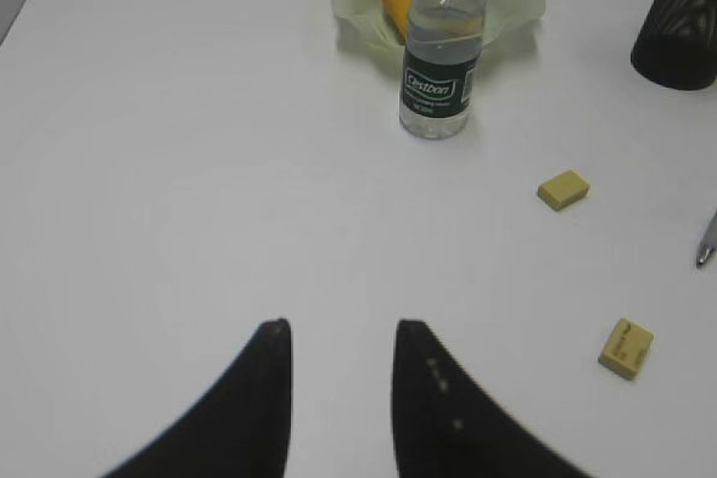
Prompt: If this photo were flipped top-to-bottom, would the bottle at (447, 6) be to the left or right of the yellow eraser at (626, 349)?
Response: left

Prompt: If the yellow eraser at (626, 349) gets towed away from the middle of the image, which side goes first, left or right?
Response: right

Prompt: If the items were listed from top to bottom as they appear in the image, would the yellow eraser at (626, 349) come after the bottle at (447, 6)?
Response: yes

